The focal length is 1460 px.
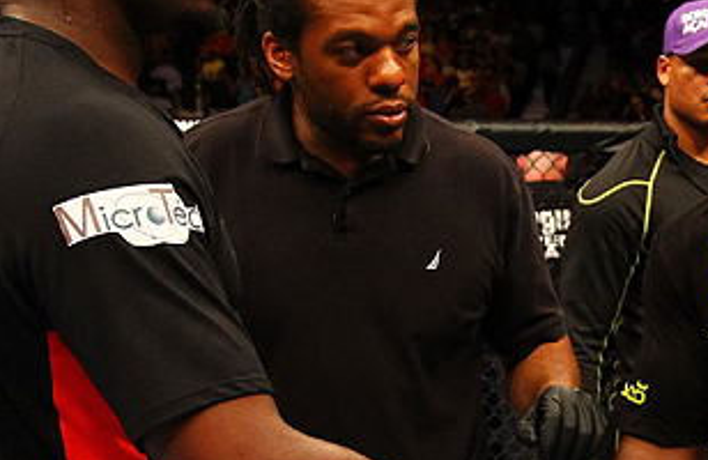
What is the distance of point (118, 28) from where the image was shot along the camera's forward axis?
1.58 meters

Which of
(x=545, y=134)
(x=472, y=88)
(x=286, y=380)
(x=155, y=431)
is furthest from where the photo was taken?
(x=472, y=88)

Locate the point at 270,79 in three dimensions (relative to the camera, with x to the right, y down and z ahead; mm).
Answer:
(-145, -263, 2574)

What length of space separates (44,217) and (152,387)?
0.19m

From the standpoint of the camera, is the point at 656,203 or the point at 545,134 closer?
the point at 656,203

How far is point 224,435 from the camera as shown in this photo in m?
1.36

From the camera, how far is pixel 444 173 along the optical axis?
2368 millimetres

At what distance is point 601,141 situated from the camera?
4.42 m

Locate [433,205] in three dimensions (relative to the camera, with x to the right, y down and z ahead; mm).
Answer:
(127, -38, 2327)

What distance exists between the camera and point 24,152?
1398 mm

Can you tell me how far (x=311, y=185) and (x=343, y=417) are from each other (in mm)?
376

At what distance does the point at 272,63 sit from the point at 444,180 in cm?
36

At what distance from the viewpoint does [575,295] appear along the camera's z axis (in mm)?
3284

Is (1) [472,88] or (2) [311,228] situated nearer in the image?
(2) [311,228]

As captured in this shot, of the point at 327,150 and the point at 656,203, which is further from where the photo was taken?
the point at 656,203

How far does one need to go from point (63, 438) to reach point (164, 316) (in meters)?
0.20

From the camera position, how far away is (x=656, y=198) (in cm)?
329

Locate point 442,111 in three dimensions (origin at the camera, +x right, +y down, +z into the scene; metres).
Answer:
(0.70, -0.94, 11.61)

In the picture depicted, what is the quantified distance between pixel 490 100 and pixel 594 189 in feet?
31.7

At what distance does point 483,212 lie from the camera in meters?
2.35

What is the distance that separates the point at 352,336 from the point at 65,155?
0.92 m

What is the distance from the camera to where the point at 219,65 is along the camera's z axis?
12042 millimetres

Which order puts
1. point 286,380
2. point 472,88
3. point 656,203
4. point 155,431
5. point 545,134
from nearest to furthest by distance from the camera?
point 155,431 → point 286,380 → point 656,203 → point 545,134 → point 472,88
